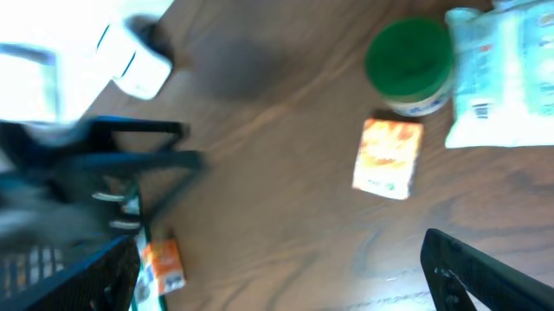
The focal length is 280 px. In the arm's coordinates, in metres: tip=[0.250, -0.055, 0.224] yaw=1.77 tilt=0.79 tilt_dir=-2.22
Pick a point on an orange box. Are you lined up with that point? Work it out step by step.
Orange box: at (391, 137)
Spot straight below the gripper: (401, 214)
Offset right in the picture ~ 0.001 m
Offset up in the picture ~ 0.075 m
Picture right, in the arm's axes = (cos(yaw), sin(yaw)) = (cos(1.77), sin(1.77)) = (-0.198, 0.980)
Picture up, in the arm's axes = (-sin(yaw), cos(yaw)) = (-0.980, -0.198)
Move = offset right * picture right + offset up * picture up = 0.001 * (-0.198, 0.980) + 0.075 * (-0.980, -0.198) = (-0.074, -0.014) m
Goal = tip + move = (0.250, -0.055) + (-0.074, -0.014) = (0.176, -0.069) m
Distance to move = sqrt((-0.074)**2 + (-0.014)**2) = 0.075 m
Lined up (within 0.02 m)? 0.075 >= 0.02, so no
